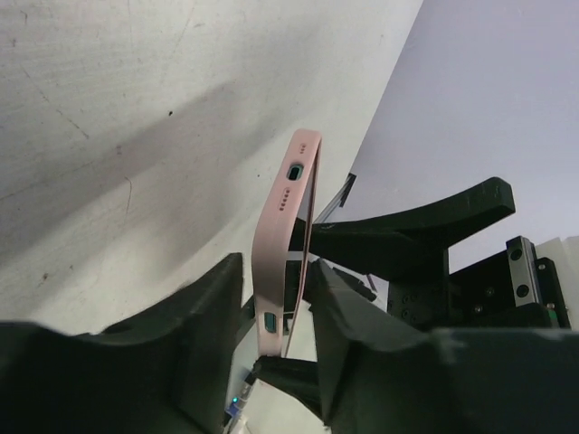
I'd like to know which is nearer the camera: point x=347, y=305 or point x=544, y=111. Point x=347, y=305.
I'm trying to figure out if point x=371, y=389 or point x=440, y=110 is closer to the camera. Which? Point x=371, y=389.
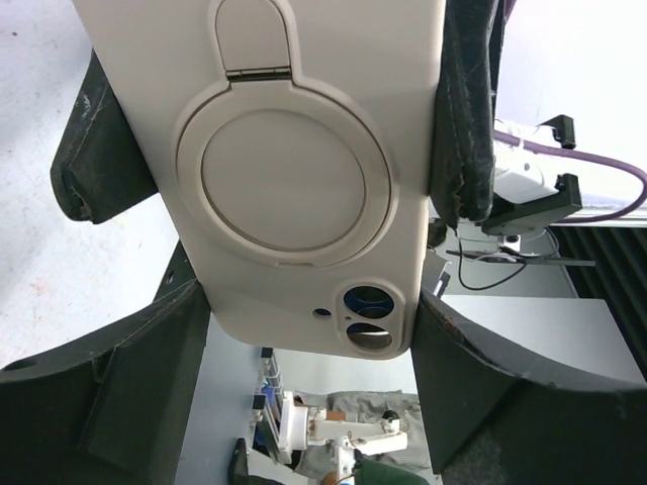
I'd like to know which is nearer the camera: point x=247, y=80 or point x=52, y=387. Point x=52, y=387.
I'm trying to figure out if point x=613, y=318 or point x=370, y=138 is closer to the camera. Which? Point x=370, y=138.
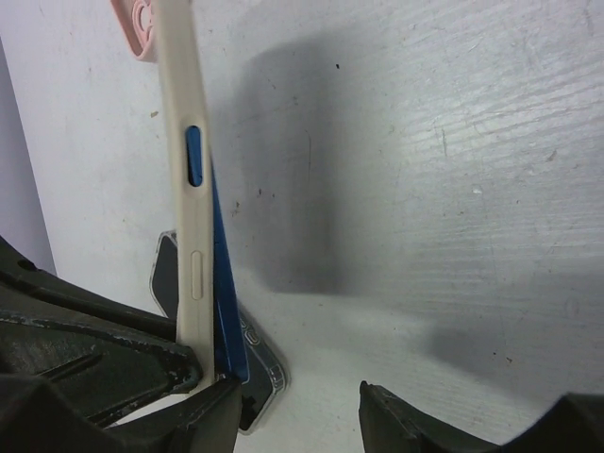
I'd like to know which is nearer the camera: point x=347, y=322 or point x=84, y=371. Point x=84, y=371.
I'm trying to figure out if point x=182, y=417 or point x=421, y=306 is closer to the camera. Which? Point x=182, y=417.
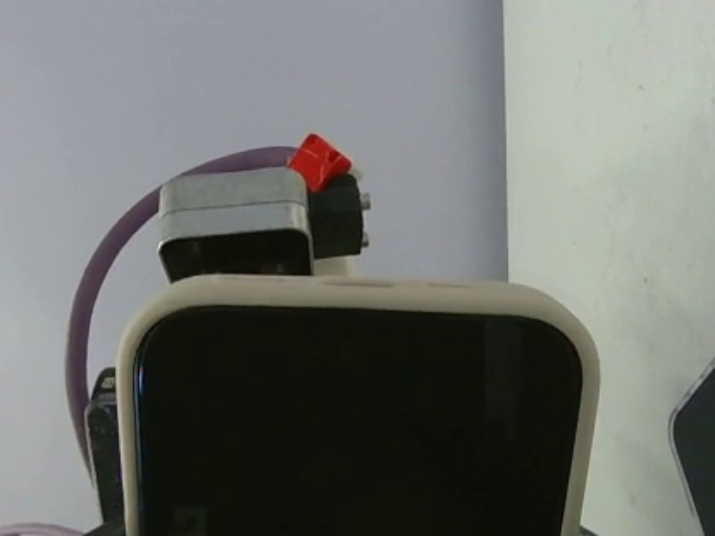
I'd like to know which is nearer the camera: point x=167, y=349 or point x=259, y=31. Point x=167, y=349.
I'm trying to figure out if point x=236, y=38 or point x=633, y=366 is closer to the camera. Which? Point x=633, y=366.
